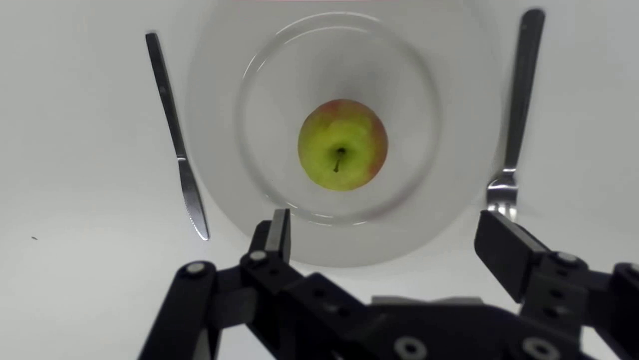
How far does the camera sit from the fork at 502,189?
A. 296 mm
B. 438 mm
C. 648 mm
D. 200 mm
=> A
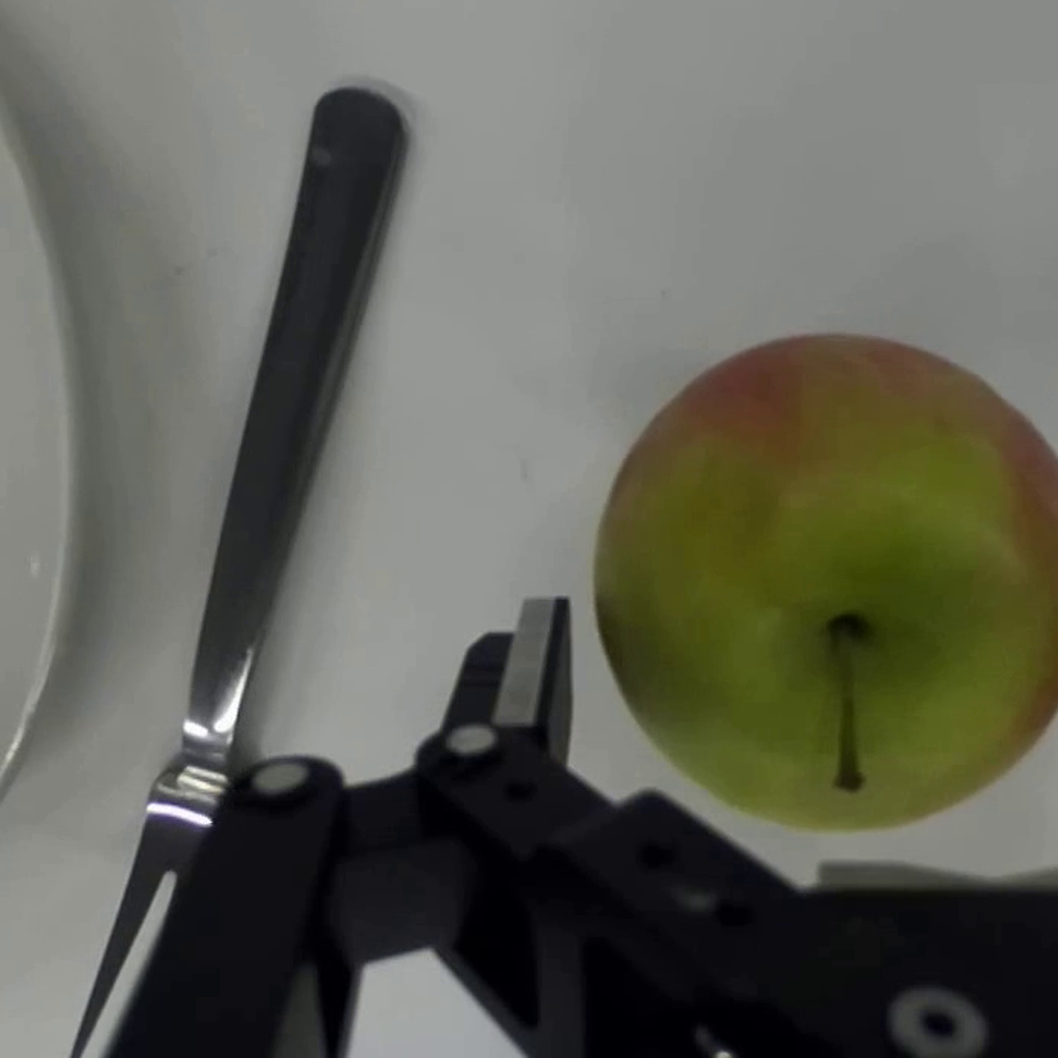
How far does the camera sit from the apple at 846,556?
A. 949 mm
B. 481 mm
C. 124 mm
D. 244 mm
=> C
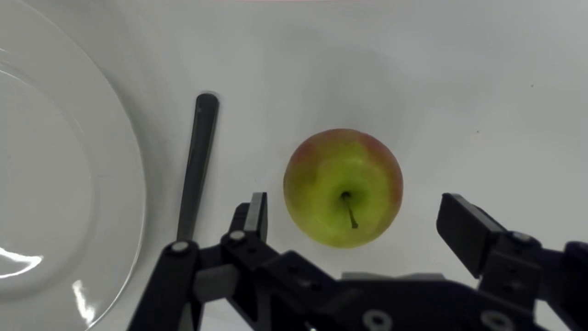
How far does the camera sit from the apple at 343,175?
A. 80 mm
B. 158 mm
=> B
